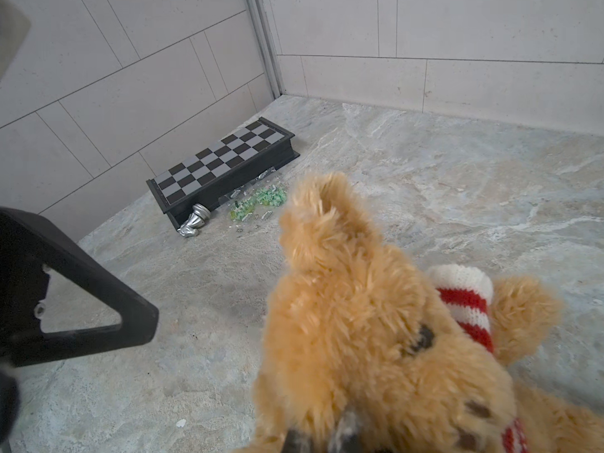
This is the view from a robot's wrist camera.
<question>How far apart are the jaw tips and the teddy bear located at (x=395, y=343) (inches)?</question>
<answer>1.4in.</answer>
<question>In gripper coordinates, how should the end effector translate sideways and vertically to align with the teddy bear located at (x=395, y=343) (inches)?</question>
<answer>1.0in to the right and 1.0in up.</answer>
